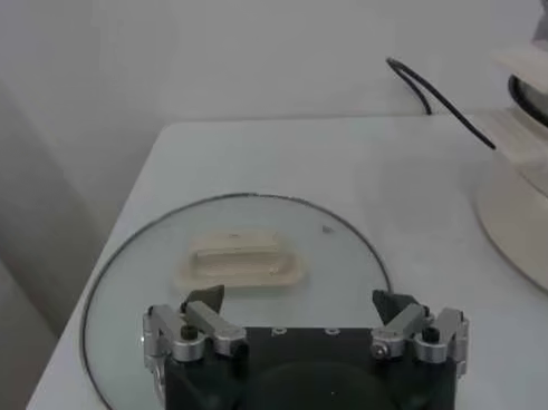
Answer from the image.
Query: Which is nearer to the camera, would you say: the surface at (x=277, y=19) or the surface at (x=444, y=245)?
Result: surface at (x=444, y=245)
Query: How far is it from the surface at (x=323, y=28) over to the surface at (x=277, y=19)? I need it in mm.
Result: 68
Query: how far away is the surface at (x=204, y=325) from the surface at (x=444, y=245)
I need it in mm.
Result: 314
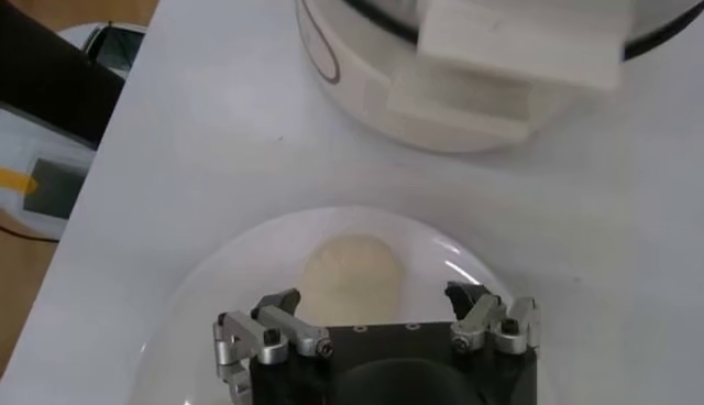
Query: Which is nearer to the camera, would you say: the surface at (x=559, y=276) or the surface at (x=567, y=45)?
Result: surface at (x=567, y=45)
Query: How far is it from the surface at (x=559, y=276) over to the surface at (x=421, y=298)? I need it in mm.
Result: 132
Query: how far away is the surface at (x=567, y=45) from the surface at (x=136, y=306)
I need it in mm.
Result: 333
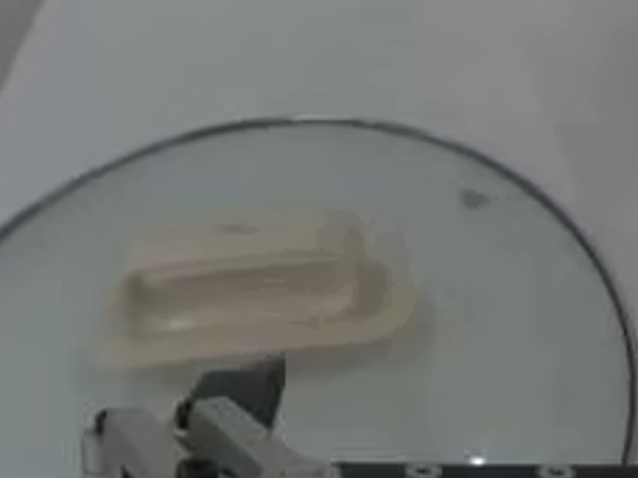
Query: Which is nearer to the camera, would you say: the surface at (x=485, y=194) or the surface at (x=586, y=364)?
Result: surface at (x=586, y=364)
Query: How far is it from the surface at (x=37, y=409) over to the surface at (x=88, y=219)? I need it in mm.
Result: 97
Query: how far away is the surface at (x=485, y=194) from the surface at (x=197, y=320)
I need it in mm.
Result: 147
